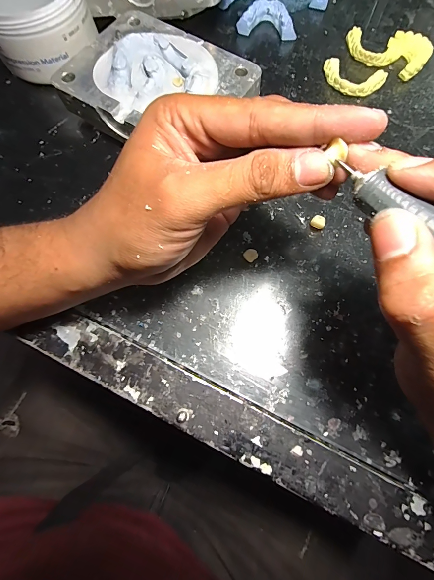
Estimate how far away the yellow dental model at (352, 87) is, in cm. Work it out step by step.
Edge pixels: (322, 66), (385, 82)
Real size ≈ 6.3 cm
Apparent size = sqrt((385 - 322)^2 + (82 - 66)^2) = 65 px
Focal length ≈ 310 px
Distance = focal length * real size / apparent size = 310 * 6.3 / 65 = 30.0 cm
